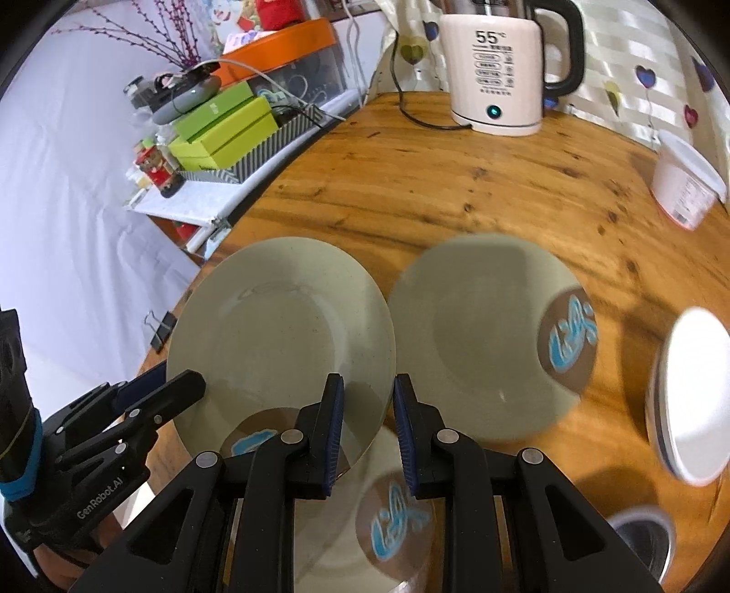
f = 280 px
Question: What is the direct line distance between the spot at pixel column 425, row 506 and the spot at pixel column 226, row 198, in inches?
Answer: Around 18.6 inches, point to point.

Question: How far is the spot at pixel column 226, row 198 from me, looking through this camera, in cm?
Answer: Roughly 39.1 centimeters from the viewpoint.

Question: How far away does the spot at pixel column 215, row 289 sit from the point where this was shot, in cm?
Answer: Around 16.6 centimeters.

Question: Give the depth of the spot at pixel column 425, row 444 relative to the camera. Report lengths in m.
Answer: Its depth is about 0.076 meters.

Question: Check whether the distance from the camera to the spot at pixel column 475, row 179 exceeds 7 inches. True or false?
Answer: True.

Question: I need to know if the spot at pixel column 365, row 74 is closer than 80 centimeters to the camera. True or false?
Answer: True.

